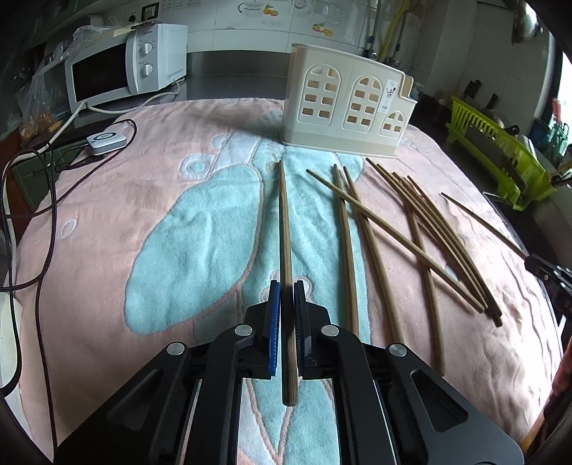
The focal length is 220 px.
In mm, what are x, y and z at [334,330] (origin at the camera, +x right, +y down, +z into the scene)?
(18, 38, 78)

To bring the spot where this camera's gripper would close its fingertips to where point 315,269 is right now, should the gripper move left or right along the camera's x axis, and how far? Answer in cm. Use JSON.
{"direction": "right", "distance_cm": 2.1}

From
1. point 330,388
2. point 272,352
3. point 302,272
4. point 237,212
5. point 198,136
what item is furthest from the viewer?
point 198,136

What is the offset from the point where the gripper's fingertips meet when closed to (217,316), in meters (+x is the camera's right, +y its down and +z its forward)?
(-0.045, 0.020, -0.001)

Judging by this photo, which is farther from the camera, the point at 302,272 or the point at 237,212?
the point at 237,212

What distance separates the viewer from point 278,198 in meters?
0.21

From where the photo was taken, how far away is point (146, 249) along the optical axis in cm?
14.9

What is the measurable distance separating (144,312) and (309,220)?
154 millimetres

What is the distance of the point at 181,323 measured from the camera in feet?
0.40

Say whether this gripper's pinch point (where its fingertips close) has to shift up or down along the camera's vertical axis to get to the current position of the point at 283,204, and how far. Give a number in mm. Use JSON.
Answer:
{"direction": "up", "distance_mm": 57}

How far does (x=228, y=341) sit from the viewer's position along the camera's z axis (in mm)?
71

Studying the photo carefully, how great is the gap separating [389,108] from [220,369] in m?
0.34

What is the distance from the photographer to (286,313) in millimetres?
114

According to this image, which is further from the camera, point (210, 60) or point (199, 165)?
point (210, 60)

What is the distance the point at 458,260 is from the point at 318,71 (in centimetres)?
26.8

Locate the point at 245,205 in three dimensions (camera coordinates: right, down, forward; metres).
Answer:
(-0.039, -0.023, 0.197)

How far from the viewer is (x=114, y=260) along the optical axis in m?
0.14

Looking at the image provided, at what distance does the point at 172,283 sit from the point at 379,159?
315 millimetres

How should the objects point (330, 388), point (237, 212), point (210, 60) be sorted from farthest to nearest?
point (210, 60), point (237, 212), point (330, 388)

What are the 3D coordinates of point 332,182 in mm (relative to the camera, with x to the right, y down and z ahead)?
(50, -55, 241)

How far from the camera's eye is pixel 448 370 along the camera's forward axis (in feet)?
0.37

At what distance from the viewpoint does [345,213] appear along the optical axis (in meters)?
0.20

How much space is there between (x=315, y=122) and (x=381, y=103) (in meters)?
0.10

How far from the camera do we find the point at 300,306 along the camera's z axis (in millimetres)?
98

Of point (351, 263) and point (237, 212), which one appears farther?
point (237, 212)

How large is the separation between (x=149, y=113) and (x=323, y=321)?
491 mm

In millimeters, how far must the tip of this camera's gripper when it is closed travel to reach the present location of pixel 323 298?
33
